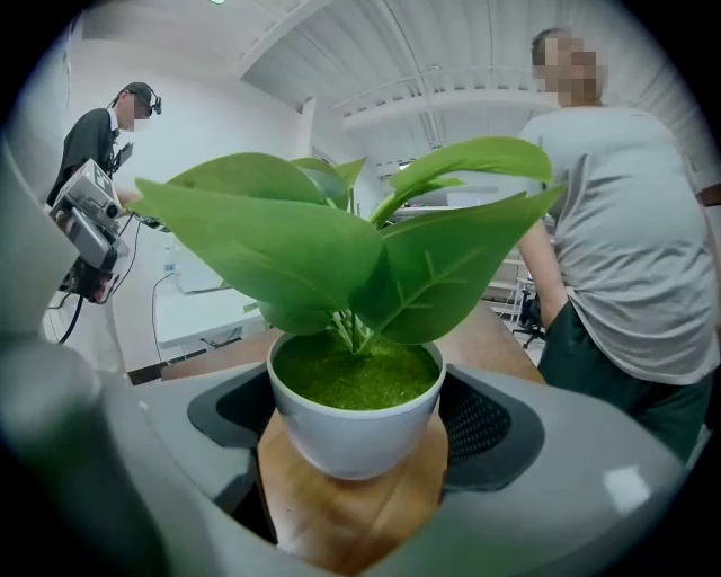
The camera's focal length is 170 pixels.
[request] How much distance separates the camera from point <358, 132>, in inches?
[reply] ~82.9 in
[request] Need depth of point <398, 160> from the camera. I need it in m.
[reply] ~2.884 m
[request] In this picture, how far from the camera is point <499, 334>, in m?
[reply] ~0.389 m
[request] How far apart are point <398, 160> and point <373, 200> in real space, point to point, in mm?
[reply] ~948 mm
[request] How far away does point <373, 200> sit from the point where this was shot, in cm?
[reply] ~324.9 cm
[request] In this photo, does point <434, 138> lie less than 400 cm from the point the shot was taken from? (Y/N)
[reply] Y
